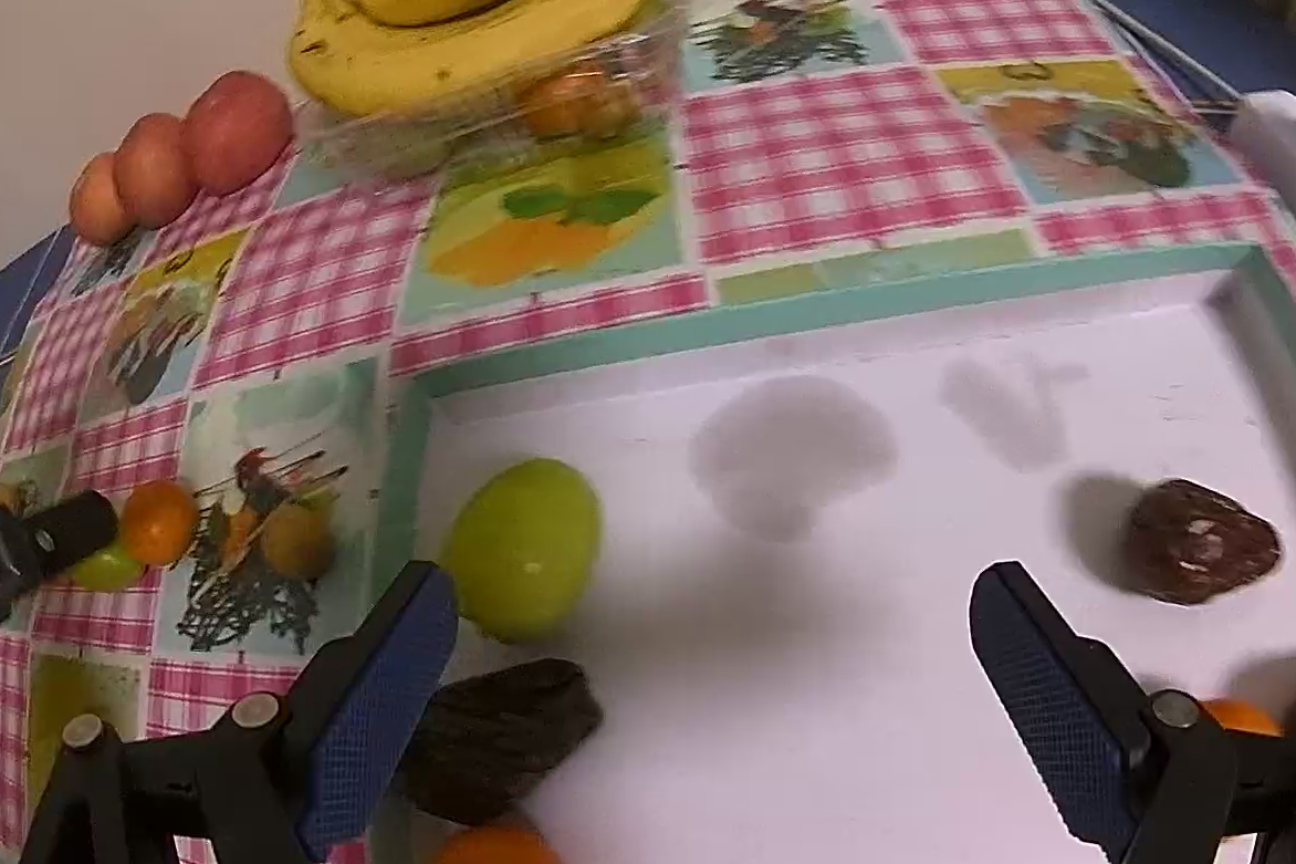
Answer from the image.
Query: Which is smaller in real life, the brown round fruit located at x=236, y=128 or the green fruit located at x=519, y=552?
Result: The green fruit.
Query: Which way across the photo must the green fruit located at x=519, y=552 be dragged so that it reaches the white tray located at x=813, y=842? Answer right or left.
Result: Right.
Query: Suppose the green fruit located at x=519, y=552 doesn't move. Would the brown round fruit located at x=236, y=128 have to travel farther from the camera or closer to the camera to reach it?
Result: Closer.
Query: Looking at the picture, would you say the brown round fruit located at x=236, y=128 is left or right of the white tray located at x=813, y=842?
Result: Left.
